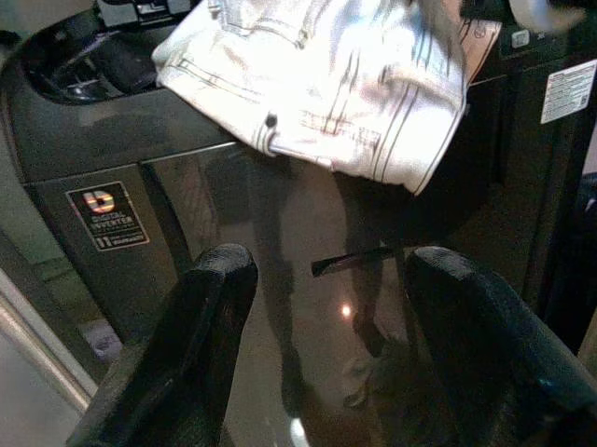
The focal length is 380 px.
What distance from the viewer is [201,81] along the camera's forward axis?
244 mm

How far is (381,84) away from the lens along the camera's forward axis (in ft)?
0.741

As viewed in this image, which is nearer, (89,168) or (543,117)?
(89,168)

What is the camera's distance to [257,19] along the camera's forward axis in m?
0.240

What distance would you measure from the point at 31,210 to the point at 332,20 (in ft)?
0.808

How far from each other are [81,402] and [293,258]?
220 millimetres

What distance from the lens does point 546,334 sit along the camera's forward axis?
0.063 metres

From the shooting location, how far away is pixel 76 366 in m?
0.321

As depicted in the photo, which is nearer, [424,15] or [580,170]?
[424,15]

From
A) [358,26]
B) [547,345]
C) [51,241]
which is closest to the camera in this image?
[547,345]

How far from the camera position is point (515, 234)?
0.393m

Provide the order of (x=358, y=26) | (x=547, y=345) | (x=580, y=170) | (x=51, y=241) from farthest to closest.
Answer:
(x=580, y=170) > (x=51, y=241) > (x=358, y=26) > (x=547, y=345)

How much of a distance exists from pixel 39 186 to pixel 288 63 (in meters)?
0.193

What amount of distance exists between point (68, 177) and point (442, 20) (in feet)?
0.869

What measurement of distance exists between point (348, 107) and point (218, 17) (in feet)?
0.362

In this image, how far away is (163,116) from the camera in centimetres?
24.9

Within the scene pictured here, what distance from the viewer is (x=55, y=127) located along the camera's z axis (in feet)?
0.811

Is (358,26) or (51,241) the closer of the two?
(358,26)

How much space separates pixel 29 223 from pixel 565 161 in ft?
1.526

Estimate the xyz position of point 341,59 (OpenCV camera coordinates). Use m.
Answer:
(0.025, -0.098, 0.227)

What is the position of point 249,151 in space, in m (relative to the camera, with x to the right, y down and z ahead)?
(-0.036, -0.050, 0.267)

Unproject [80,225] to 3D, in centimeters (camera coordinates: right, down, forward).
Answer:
(-16.3, 0.2, 28.0)

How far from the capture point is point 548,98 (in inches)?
12.41
